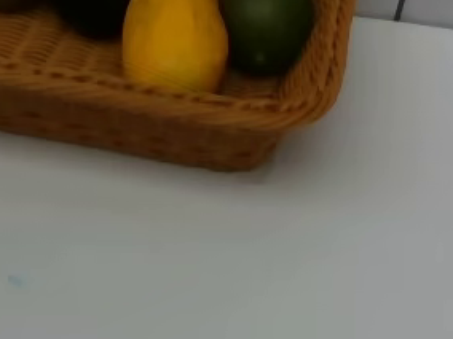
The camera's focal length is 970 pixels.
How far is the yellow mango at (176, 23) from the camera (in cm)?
58.0
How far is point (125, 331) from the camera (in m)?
0.491
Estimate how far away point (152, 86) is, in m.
0.520
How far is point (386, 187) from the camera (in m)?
0.569
